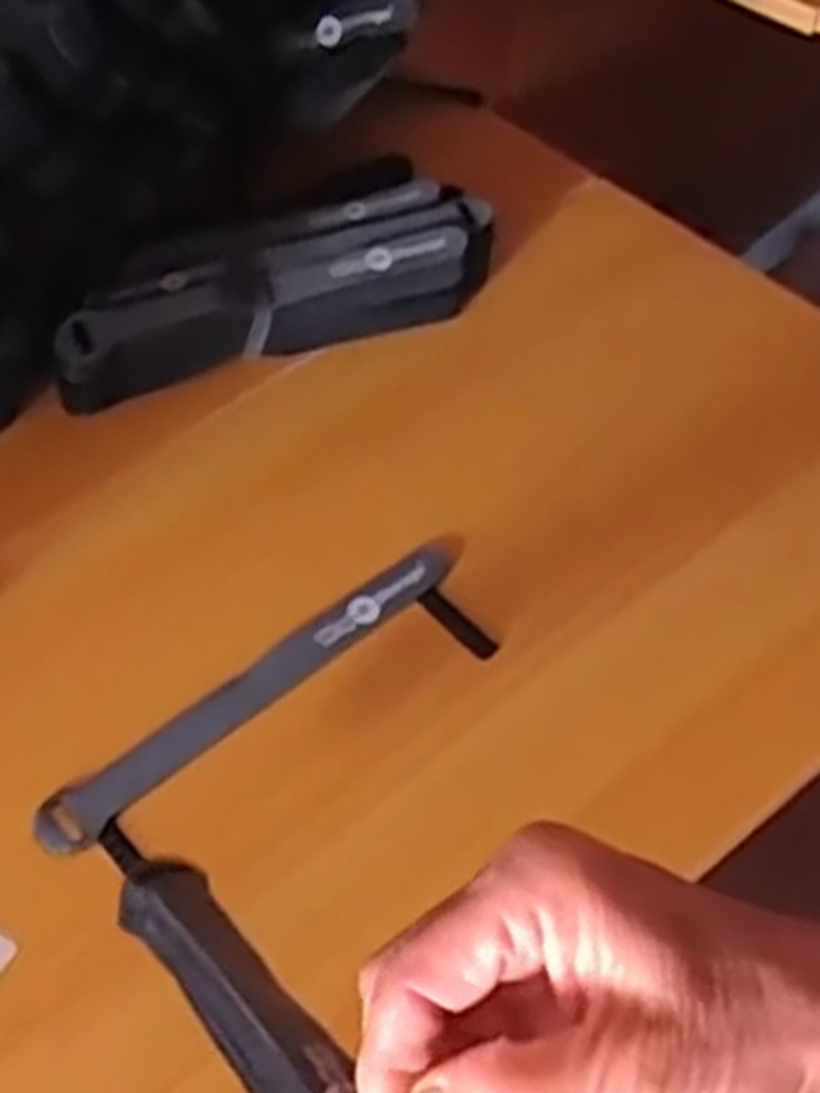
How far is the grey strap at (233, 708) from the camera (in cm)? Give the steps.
Opposite edges: (37, 841), (452, 555)
Physical size ≈ 20.2 cm
Apparent size = √((452 − 37)² + (841 − 555)²) = 504 px
Focal length ≈ 1290 px
Distance from the camera = focal length × physical size ÷ apparent size = 1290 × 20.2 ÷ 504 = 51.7 cm
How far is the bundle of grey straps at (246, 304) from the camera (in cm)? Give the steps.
Opposite edges: (55, 337), (493, 221)
Physical size ≈ 22.0 cm
Apparent size = √((493 − 55)² + (337 − 221)²) = 453 px
Distance from the camera = focal length × physical size ÷ apparent size = 1290 × 22.0 ÷ 453 = 62.6 cm
